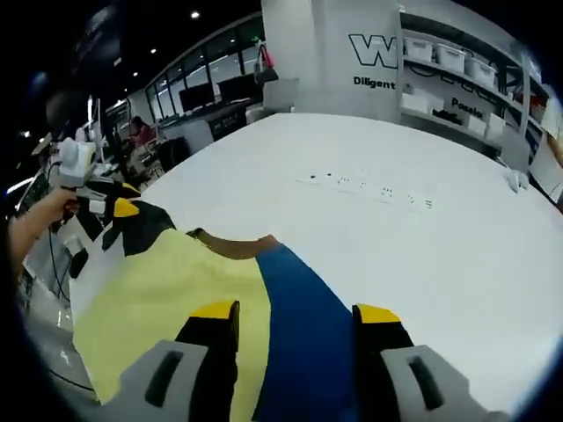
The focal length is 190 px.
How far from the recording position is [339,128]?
61.3 cm

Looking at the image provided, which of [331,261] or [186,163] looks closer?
[331,261]

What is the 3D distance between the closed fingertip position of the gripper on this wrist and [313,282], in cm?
7.2

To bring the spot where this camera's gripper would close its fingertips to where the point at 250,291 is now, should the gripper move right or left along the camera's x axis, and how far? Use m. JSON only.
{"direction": "left", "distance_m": 0.058}

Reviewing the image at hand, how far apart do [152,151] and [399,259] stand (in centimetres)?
392.1

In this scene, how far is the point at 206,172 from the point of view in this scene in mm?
452

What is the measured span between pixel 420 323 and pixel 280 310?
0.520 feet

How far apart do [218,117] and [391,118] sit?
2.097 m

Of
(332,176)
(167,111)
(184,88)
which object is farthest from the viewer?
(167,111)

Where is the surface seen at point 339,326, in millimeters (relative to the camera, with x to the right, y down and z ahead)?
(48, 106, 159)

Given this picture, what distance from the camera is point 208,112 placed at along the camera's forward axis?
1.748 m

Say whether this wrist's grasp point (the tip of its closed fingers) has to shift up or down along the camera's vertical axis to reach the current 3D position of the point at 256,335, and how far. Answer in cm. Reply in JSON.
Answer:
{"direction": "down", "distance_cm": 6.0}

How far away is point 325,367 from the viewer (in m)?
0.129

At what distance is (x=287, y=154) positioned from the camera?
46.6 cm

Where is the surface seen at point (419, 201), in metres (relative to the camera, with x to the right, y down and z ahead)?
(0.234, -0.034, 0.283)

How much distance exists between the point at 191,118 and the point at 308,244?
235.8 cm

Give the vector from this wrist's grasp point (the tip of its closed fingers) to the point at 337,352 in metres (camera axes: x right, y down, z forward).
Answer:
(0.031, 0.069, 0.011)

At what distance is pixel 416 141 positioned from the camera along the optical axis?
51.3 centimetres

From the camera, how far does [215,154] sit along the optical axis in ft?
1.805

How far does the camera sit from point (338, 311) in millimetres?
172

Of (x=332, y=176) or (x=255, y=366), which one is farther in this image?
(x=332, y=176)

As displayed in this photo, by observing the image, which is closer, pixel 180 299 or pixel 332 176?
pixel 180 299

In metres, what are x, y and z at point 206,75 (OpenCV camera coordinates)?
(-1.907, -3.236, 2.849)

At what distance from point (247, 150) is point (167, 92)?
554.9 cm

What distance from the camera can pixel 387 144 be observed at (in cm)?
48.2

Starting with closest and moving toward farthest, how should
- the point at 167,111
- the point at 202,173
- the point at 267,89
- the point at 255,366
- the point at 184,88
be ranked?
the point at 255,366 → the point at 202,173 → the point at 267,89 → the point at 184,88 → the point at 167,111

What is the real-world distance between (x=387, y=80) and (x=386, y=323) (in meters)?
2.554
